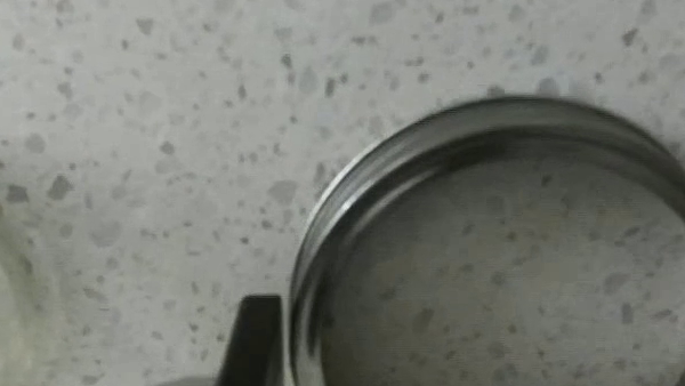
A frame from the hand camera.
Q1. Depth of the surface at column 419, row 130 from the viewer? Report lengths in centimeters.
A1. 15.6 centimeters

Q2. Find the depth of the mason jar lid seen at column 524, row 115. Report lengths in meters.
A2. 0.152 meters

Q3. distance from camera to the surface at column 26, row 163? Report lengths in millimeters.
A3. 159 millimeters

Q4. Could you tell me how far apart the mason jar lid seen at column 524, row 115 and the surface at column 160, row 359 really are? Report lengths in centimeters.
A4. 8.9 centimeters

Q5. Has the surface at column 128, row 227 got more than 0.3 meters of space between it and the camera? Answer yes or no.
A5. no

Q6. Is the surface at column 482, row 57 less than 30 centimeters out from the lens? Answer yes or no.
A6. yes

